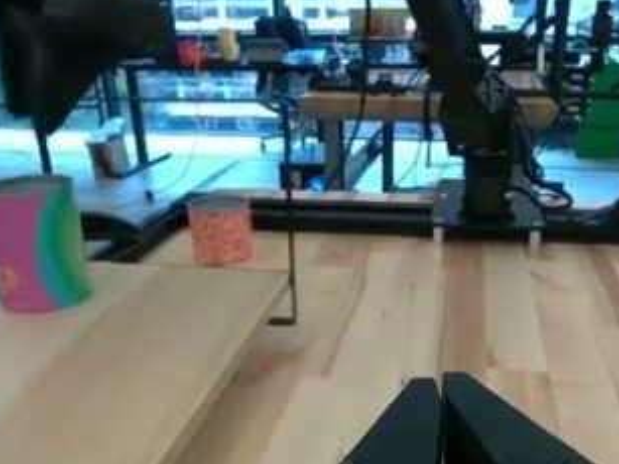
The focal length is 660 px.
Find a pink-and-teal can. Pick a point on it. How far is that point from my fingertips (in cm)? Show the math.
Where the fingertips would meet: at (435, 404), depth ≈ 11.0 cm
Pink-and-teal can: at (27, 210), depth ≈ 42.5 cm
Ahead = object depth − fingertip depth = 42.5 − 11.0 = 31.5 cm
Right of the fingertips ≈ -23.8 cm
Down from the fingertips ≈ -7.1 cm
Distance = √(ahead² + right² + down²) = √(31.5² + (-23.8)² + (-7.1)²) = 40.1 cm
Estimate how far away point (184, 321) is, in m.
0.440
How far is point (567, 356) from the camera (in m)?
0.491
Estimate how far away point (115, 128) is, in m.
3.816
